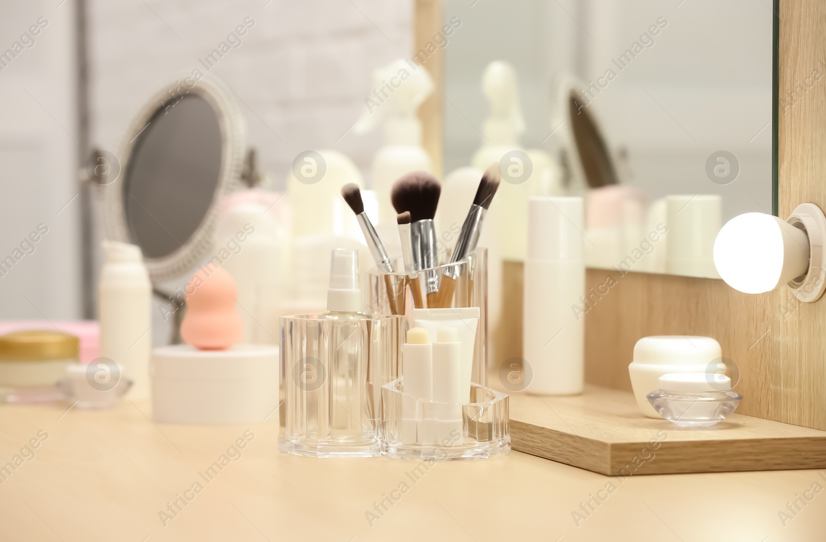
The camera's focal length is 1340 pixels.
In the real world, how wide is the acrylic makeup organizer at pixel 371,382? A rough figure will do.
121 mm

In the real world, how wide is the white pump bottle at pixel 126,313? A rough figure will do.
40 mm

In the real world, how wide is the white cylindrical bottle at pixel 553,298? A rough figure will do.
38 mm

In the real world, how wide is the white lip balm stick at pixel 448,386? A rough figure will do.
16 mm

Which of the two, the acrylic makeup organizer at pixel 371,382 or the white pump bottle at pixel 126,313, is further from the camera?
the white pump bottle

Estimate the physical length of the white cylindrical bottle at pixel 553,298 from the picture. A rough figure will do.
136 mm

How far does the camera sit from the makeup brush at pixel 470,231? A rough figure will do.
821 mm

